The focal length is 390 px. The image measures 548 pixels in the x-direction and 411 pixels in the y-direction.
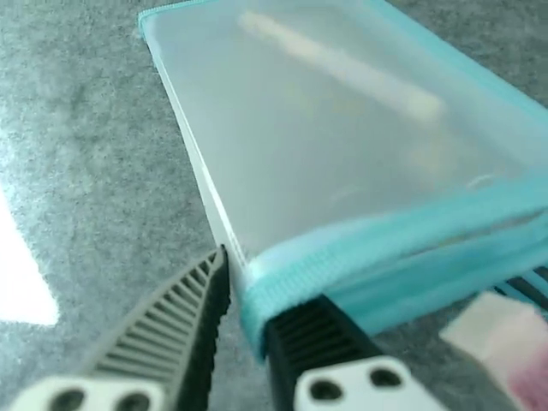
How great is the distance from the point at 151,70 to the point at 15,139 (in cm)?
8.9

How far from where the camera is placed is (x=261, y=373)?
0.188 metres

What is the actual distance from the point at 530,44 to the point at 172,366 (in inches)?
9.49

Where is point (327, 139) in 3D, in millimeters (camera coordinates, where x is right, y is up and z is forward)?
(26, 33, 185)

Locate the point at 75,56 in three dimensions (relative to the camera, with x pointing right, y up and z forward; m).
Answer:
(-0.120, 0.092, 0.236)

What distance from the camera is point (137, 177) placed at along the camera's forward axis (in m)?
0.215

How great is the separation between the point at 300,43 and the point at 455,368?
18.6 centimetres

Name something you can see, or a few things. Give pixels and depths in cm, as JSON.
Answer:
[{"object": "pouch", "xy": [325, 145], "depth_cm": 18.4}]

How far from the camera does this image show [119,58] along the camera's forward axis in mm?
232

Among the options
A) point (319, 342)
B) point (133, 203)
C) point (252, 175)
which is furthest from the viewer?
point (133, 203)

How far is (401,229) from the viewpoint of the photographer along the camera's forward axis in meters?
0.104

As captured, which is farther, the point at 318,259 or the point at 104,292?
the point at 104,292

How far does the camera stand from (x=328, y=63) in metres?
0.209

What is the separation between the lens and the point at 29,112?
231 millimetres

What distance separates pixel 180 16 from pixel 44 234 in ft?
0.496

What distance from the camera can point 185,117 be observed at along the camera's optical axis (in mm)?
187

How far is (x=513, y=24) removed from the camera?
0.214 metres

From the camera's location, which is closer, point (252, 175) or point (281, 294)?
point (281, 294)
